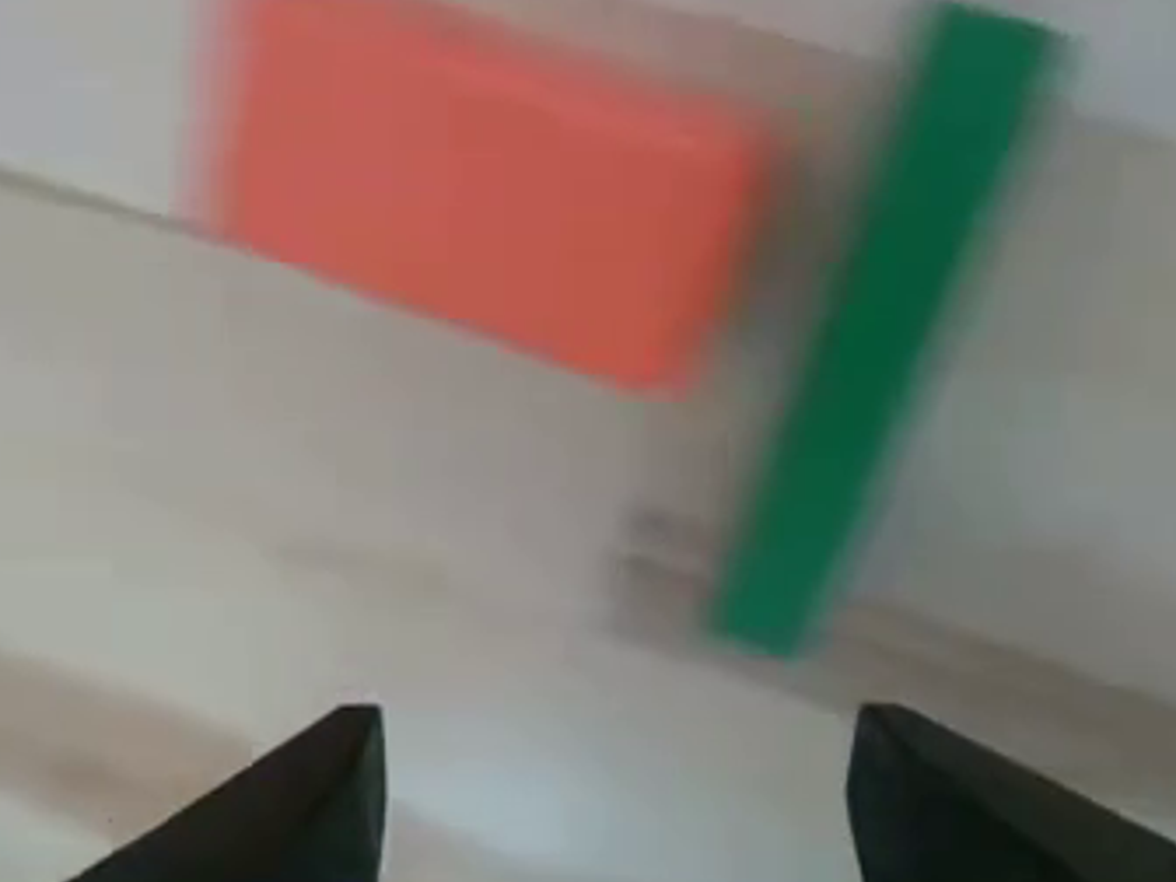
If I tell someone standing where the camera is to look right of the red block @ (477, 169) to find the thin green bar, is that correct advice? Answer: yes
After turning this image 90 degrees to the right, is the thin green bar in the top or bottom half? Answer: bottom
